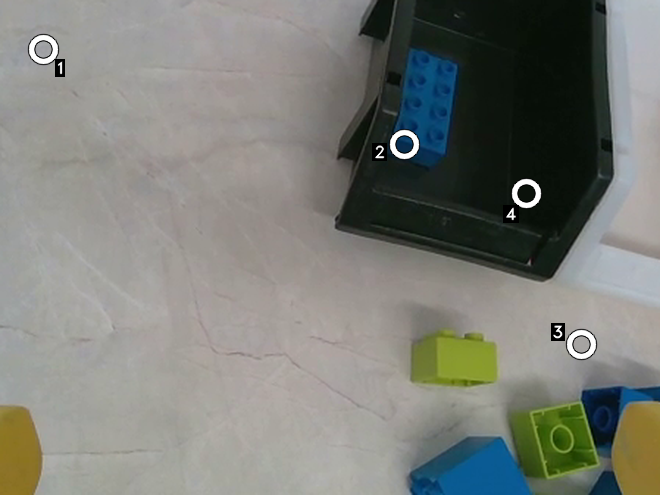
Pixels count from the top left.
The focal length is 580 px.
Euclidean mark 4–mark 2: 79 millimetres.
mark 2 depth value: 321 millimetres.
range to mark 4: 336 millimetres.
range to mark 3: 336 millimetres.
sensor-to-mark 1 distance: 300 millimetres.
